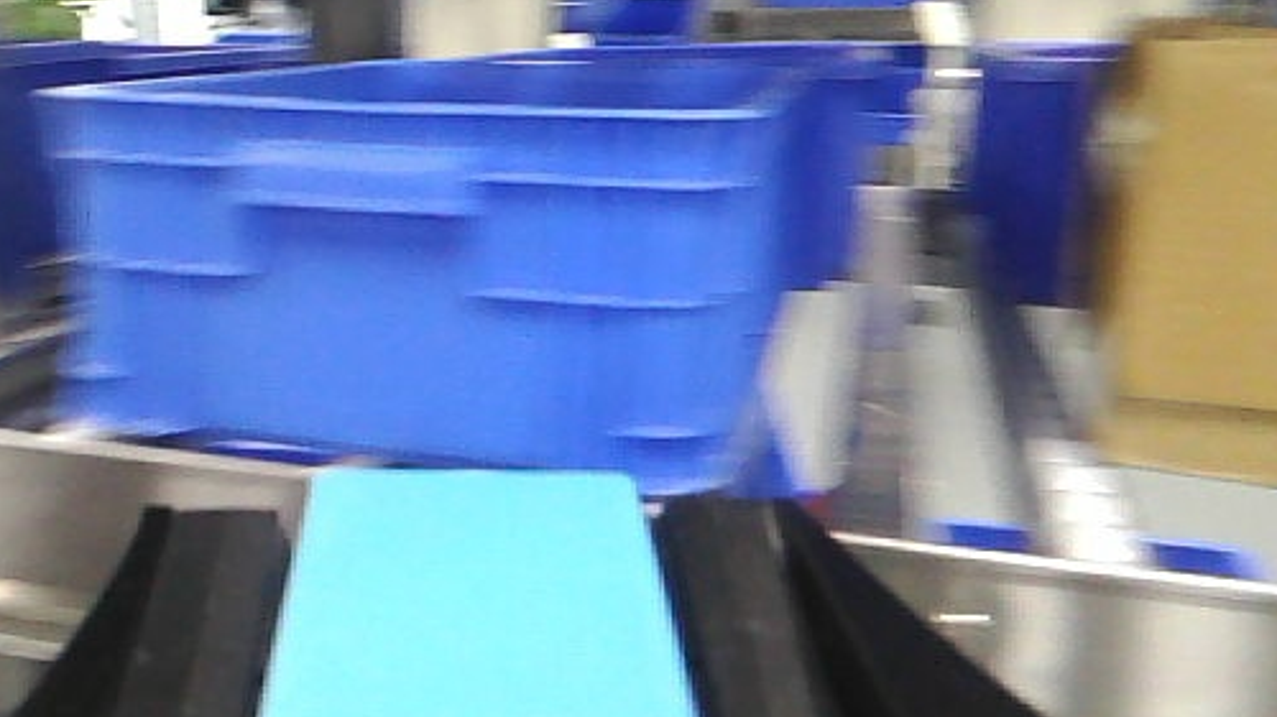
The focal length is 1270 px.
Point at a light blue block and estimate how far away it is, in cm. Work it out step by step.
Location: (478, 662)
Edge pixels: (264, 686), (690, 686)
Apparent size = 690 - 264 = 426 px
True size ≈ 2.8 cm
Distance = focal length × true size / apparent size = 1270 × 2.8 / 426 = 8.3 cm
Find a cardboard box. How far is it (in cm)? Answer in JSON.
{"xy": [1193, 230], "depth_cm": 50.4}
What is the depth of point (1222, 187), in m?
0.526
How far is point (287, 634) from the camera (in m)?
0.089
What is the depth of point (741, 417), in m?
0.545
